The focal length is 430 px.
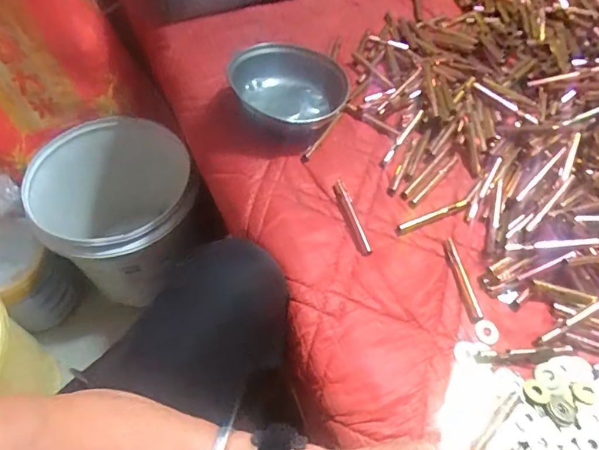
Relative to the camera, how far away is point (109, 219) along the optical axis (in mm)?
1004

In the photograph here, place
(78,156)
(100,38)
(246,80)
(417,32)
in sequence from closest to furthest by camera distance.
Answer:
(246,80) < (417,32) < (100,38) < (78,156)

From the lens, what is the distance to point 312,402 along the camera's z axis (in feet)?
1.21

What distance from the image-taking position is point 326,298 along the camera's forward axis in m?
0.40

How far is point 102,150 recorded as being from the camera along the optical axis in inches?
32.97

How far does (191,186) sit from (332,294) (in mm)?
334

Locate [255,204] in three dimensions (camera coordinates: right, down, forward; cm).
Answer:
(-4.7, -2.2, 46.3)

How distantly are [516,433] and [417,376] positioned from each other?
86 millimetres

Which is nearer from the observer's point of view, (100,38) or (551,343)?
(551,343)

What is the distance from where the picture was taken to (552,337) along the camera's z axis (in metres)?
0.39

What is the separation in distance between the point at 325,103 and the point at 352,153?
0.09m

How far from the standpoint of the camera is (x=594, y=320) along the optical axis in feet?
1.31

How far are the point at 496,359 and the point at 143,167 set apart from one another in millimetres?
768

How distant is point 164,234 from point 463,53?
1.696ft

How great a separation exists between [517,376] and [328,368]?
0.17m

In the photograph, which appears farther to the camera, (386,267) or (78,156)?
(78,156)

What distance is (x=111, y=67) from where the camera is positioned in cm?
83.4

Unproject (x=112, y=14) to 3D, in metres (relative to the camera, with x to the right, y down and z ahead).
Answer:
(-0.391, -0.440, 0.900)

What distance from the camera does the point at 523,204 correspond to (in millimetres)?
464

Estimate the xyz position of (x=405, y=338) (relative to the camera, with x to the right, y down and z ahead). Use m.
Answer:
(0.095, 0.102, 0.387)

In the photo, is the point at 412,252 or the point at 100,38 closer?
the point at 412,252

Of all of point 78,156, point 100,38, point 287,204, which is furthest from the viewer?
point 78,156

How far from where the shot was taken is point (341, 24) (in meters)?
0.72
